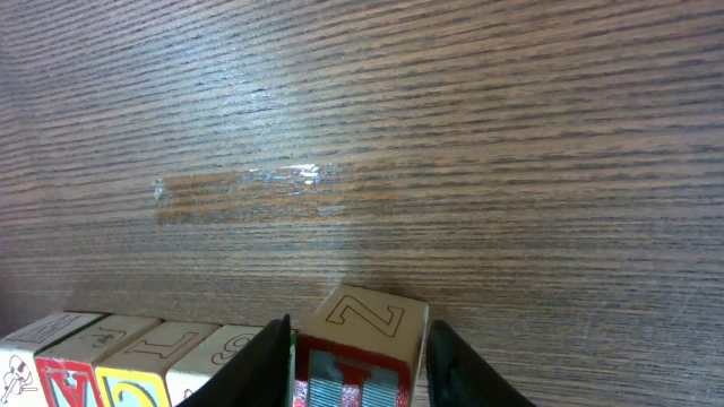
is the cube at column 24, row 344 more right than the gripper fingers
Nope

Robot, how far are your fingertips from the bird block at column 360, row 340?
0.7 cm

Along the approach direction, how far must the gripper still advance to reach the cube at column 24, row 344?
2.9 cm

